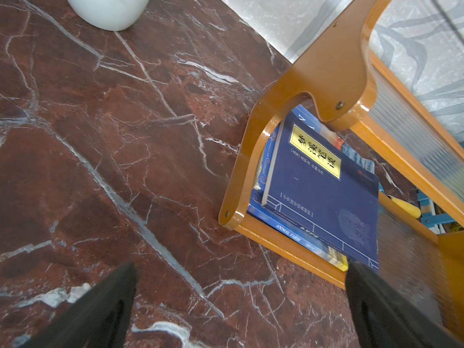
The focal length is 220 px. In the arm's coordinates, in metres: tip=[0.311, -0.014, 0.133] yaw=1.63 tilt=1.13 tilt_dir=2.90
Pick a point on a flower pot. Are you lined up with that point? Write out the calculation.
Flower pot: pixel (110, 7)
Where the gripper would land if lowered vertically: (160, 288)
Gap right in the image ≈ -0.109 m
Gap up in the image ≈ 0.229 m
Image right, in the arm's axes = (cos(yaw), sin(yaw)) = (cos(1.63), sin(1.63)) = (-0.059, 0.998)
Image up, in the arm's axes = (-sin(yaw), cos(yaw)) = (-0.998, -0.059)
Move = gap right * image right + gap up * image up = -0.109 * (-0.059, 0.998) + 0.229 * (-0.998, -0.059) = (-0.222, -0.122) m
Target = tip + move = (0.311, -0.014) + (-0.222, -0.122) = (0.089, -0.136) m
Length of the move = sqrt((-0.222)^2 + (-0.122)^2) = 0.253 m
Lined up (within 0.02 m)? 0.253 >= 0.02, so no
